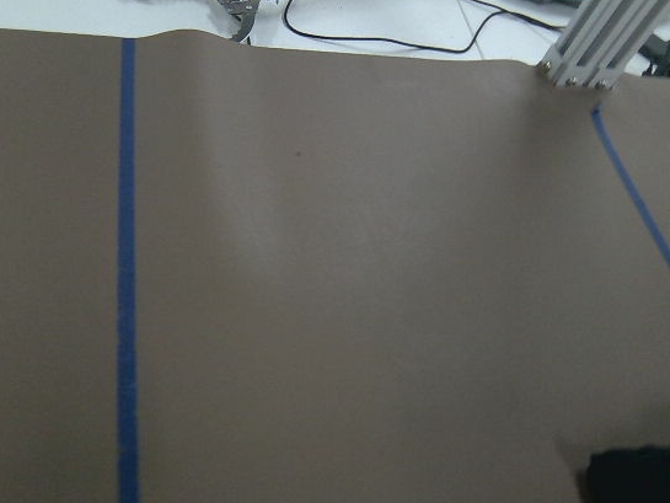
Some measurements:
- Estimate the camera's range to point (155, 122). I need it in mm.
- around 408 mm
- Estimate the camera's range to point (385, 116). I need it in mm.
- around 463 mm
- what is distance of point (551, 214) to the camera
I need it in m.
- around 0.439 m
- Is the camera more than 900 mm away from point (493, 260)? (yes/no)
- no
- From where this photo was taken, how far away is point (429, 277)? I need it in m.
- around 0.386 m
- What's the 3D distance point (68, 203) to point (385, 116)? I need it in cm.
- around 24.6 cm
